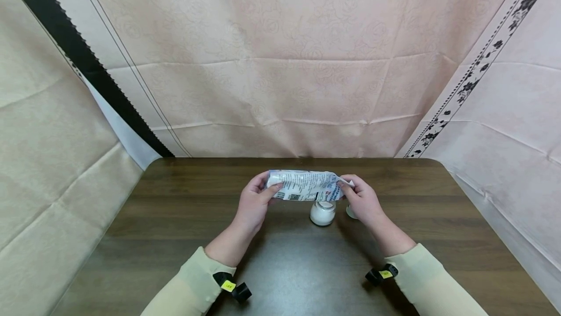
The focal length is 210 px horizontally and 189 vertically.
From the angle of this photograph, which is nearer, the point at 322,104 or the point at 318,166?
the point at 322,104

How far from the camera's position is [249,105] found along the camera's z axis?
0.558 m

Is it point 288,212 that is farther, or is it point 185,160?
point 185,160

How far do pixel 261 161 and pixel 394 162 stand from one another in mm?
466

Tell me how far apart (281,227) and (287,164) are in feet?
0.852

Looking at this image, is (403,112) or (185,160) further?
(185,160)

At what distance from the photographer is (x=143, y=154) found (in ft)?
2.221

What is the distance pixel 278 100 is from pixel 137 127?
1.344 ft

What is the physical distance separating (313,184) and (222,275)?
0.249 m

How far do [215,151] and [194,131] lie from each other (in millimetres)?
104

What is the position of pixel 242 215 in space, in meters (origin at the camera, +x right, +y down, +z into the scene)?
(-0.073, 0.122, 0.402)

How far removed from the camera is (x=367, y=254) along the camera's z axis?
0.492m

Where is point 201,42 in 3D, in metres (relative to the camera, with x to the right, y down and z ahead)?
(-0.165, -0.268, 0.440)

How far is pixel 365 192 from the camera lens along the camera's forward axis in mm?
439

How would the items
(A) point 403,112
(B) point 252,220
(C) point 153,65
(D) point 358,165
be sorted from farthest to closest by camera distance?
1. (D) point 358,165
2. (A) point 403,112
3. (C) point 153,65
4. (B) point 252,220

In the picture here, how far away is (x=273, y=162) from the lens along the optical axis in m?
0.740

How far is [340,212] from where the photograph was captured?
58.0 cm

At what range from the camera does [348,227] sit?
543 mm

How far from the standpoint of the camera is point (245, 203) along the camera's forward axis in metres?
0.412

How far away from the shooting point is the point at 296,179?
429 millimetres

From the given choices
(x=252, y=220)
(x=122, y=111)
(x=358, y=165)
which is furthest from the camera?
(x=358, y=165)

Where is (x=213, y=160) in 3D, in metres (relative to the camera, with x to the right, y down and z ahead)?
(-0.237, 0.011, 0.747)

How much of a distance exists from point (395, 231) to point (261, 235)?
0.302 m
